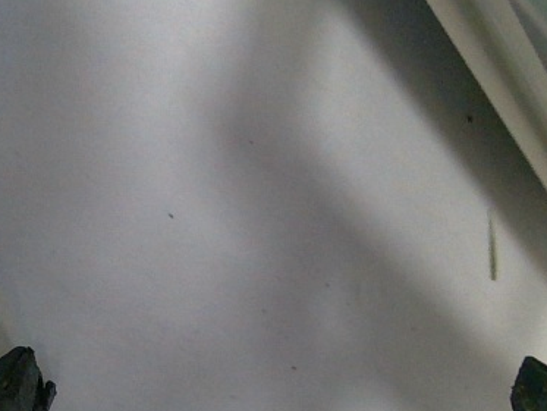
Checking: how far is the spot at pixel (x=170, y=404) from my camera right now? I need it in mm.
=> 117 mm
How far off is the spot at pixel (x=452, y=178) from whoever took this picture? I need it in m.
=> 0.242 m
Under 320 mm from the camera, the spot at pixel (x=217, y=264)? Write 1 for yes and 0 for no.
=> 1
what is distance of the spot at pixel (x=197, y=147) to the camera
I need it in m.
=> 0.136 m
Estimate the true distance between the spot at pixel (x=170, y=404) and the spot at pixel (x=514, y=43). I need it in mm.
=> 142 mm
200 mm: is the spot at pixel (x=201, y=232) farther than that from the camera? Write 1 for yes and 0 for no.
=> 0
